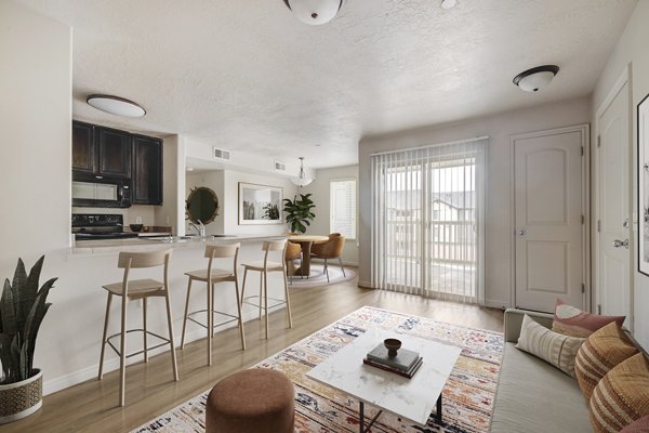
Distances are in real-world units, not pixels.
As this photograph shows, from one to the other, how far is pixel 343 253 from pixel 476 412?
5.81 meters

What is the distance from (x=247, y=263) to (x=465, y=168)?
320 cm

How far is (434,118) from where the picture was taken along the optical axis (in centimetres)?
401

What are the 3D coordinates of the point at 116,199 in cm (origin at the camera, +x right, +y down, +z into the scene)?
(-308, -25, 434)

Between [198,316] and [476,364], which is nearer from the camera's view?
[476,364]

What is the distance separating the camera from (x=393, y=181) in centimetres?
473

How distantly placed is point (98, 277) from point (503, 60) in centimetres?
376

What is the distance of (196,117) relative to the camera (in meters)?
3.96

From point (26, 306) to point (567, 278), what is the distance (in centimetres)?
494

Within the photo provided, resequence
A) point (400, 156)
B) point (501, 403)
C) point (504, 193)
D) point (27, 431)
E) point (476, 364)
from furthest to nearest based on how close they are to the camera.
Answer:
point (400, 156) → point (504, 193) → point (476, 364) → point (27, 431) → point (501, 403)

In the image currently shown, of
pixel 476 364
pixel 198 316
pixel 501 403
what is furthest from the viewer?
pixel 198 316

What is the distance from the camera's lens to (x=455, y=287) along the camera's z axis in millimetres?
4230

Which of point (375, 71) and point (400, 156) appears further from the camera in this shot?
point (400, 156)

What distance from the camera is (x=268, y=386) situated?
4.67 ft

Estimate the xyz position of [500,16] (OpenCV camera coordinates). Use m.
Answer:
(1.19, -1.35, 1.98)

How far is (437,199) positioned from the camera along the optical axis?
4.31 m

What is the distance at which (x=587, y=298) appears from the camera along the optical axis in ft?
10.8

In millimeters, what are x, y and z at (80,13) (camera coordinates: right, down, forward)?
(-1637, -1361, 1969)

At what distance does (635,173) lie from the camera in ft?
6.35

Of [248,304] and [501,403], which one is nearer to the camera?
[501,403]

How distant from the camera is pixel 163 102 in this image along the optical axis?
3480mm

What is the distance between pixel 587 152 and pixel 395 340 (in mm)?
3319

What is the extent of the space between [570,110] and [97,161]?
6.08 m
